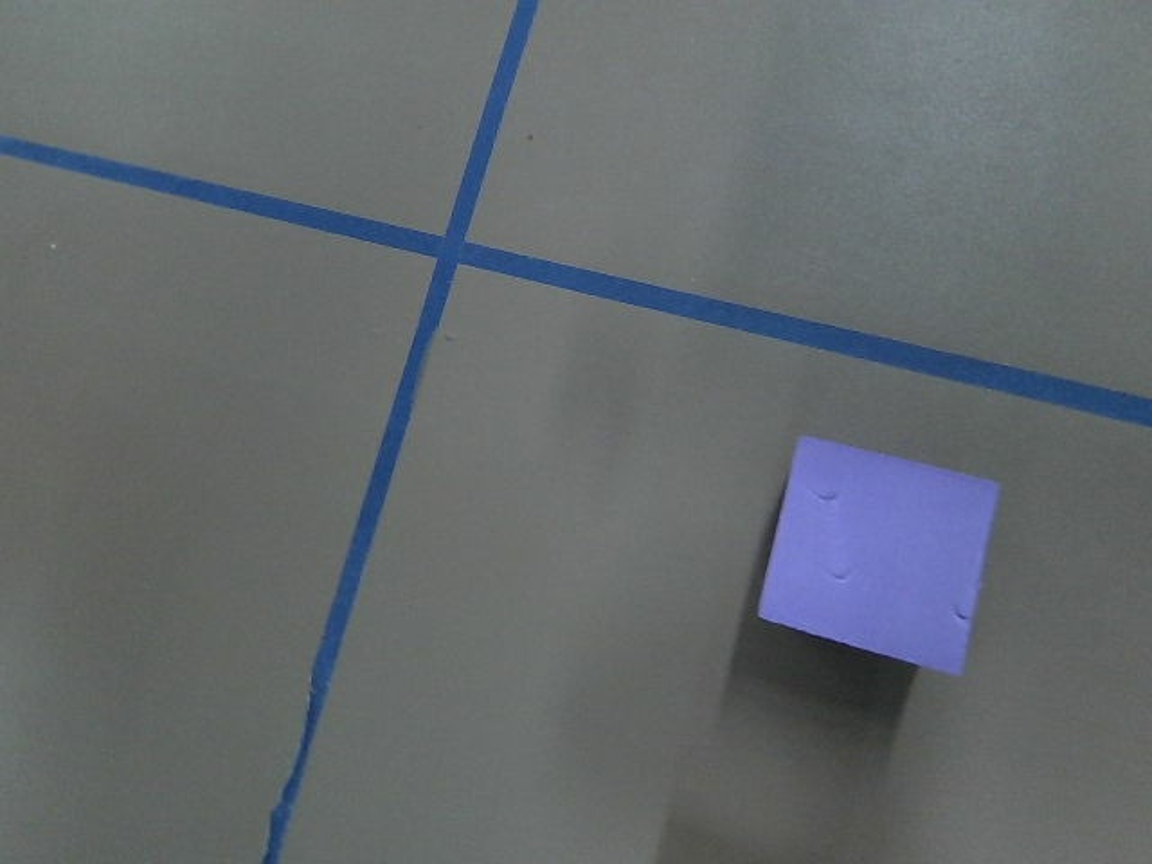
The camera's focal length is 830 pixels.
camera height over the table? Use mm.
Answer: 336 mm
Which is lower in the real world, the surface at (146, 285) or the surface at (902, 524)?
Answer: the surface at (146, 285)
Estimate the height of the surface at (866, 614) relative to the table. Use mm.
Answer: 61 mm
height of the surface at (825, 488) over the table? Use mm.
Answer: 60 mm
